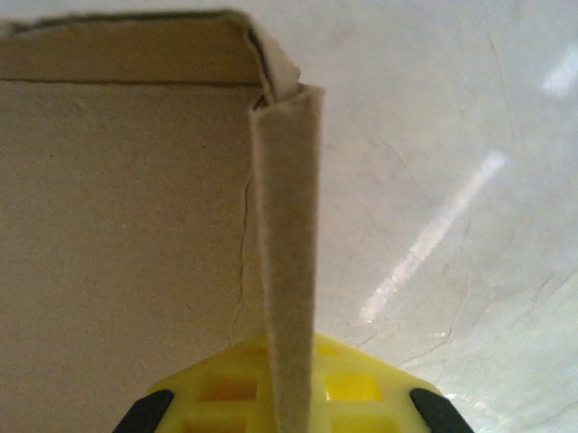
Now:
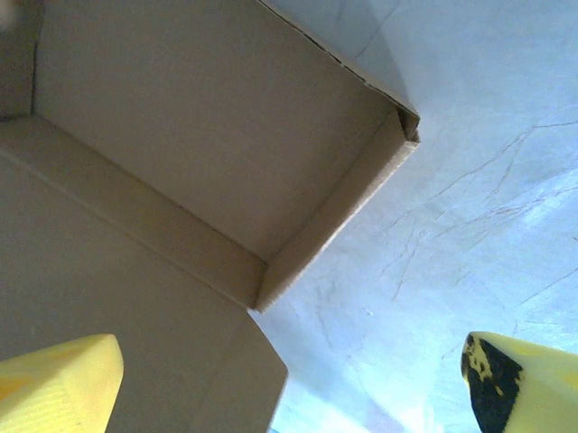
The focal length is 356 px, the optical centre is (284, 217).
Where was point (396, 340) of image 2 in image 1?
out of view
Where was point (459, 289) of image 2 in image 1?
out of view
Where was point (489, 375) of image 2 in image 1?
on the gripper
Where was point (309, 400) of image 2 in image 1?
out of view
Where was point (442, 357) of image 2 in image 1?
out of view
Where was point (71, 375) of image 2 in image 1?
on the gripper
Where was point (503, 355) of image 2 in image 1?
on the gripper
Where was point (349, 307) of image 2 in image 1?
out of view
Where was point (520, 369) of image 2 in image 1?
on the gripper
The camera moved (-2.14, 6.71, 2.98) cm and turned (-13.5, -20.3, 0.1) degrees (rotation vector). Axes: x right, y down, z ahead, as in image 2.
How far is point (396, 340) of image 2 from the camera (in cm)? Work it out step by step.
Same point in image 1: out of view, so can't triangulate
Estimated depth ~ 30.7 cm
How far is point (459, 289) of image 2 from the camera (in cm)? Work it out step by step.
Same point in image 1: out of view, so can't triangulate
Estimated depth ~ 23.7 cm
